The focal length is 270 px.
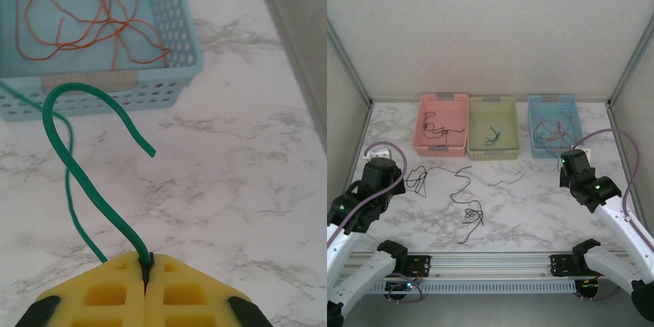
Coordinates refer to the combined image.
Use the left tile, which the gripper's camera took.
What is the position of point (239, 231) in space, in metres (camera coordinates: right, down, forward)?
(0.080, 0.073, 0.291)

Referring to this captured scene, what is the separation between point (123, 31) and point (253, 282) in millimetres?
331

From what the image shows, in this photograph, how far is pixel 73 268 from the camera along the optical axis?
0.808 feet

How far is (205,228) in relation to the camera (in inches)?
11.21

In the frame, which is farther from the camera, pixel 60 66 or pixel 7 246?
pixel 60 66

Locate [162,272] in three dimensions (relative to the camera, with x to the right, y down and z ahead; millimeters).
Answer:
(-1, 31, 76)

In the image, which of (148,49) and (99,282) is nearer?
(99,282)

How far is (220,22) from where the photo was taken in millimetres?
389

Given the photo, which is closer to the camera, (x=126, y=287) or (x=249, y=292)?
(x=126, y=287)

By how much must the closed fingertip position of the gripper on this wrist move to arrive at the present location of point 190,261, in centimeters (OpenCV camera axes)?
(3.3, 6.2, 17.8)

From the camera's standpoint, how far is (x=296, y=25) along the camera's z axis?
1.448 feet

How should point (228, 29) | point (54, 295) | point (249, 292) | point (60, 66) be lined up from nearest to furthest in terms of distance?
point (54, 295)
point (249, 292)
point (60, 66)
point (228, 29)

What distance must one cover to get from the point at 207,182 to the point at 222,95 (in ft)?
0.39

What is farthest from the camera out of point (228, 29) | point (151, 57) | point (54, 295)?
point (228, 29)

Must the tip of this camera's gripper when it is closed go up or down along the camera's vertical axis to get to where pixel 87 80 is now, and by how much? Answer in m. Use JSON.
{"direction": "up", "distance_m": 0.106}

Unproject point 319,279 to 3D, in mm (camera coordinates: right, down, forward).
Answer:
(164, 121, 292)

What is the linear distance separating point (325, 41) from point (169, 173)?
0.32m

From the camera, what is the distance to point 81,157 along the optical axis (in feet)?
0.93

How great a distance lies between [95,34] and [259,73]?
0.728 ft

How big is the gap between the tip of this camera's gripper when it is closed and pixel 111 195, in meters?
0.19

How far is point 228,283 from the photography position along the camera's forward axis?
27.1 cm

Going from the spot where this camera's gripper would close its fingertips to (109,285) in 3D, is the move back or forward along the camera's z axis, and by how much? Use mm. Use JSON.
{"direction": "back", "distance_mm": 22}

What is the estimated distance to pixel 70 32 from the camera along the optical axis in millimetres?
329

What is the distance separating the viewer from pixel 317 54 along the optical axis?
41.8cm

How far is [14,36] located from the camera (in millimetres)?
312

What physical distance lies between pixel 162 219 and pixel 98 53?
213 mm

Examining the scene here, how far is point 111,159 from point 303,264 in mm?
233
